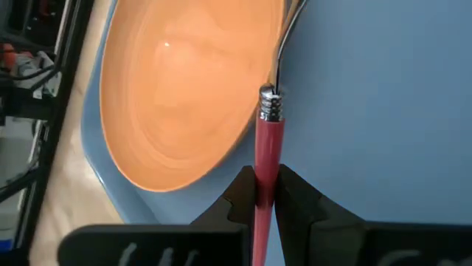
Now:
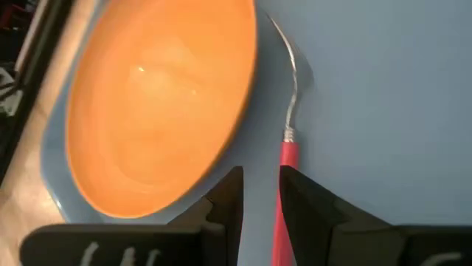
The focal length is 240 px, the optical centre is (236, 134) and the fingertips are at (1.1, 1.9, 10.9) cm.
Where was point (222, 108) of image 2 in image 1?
[248, 80]
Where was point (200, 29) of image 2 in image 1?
out of view
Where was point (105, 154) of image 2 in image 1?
[137, 131]
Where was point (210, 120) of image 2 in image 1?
[236, 94]
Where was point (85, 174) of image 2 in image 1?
[121, 150]
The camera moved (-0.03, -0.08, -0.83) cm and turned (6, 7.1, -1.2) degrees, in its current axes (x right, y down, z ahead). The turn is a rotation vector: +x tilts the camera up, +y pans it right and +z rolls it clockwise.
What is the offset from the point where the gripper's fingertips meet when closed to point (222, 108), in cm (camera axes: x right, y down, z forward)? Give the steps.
Match in image 1: (248, 80)
Lens distortion: small
Without the rotation = (248, 80) rotated by (-6, -7.1, 1.2) degrees = (219, 106)
Disparity in x = 219 - 222 = -3 px, too small to triangulate
Depth by eye: about 17.8 cm
Right of the camera = (x - centre x) * depth / focal length = (222 - 236) * 17.8 / 240 = -1.0 cm
Down from the camera = (y - centre y) * depth / focal length = (108 - 134) * 17.8 / 240 = -1.9 cm
From the fingertips = (right, down, depth) - fingertips = (-1.0, -1.9, 17.8) - (1.1, 1.9, 10.9) = (-2.1, -3.8, 6.9) cm
Is that point where the fingertips would close? no
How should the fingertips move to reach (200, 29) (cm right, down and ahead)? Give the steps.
Match in image 1: out of view, so can't triangulate
Depth by eye: about 20.6 cm
Right of the camera = (x - centre x) * depth / focal length = (200 - 236) * 20.6 / 240 = -3.1 cm
Down from the camera = (y - centre y) * depth / focal length = (29 - 134) * 20.6 / 240 = -9.0 cm
From the fingertips = (right, down, depth) - fingertips = (-3.1, -9.0, 20.6) - (1.1, 1.9, 10.9) = (-4.2, -10.9, 9.7) cm
Is that point where the fingertips would close? no
